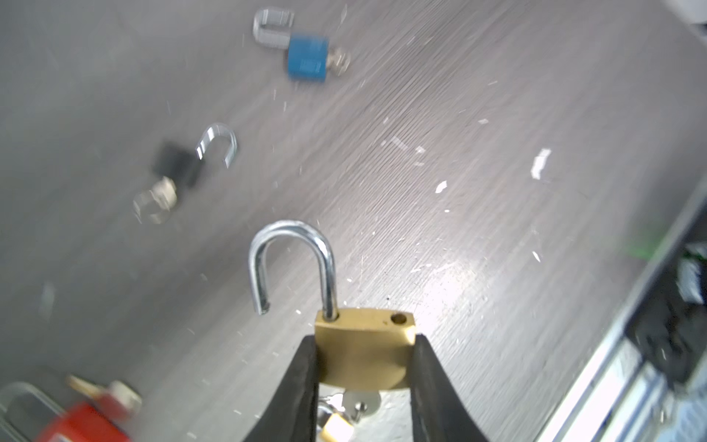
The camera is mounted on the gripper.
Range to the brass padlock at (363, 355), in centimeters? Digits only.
8.7
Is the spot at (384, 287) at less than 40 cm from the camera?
yes
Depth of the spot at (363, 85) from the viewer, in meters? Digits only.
0.247
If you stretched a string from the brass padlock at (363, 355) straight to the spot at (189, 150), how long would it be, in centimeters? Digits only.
22.6
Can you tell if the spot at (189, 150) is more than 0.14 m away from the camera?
yes
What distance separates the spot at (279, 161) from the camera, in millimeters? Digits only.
228
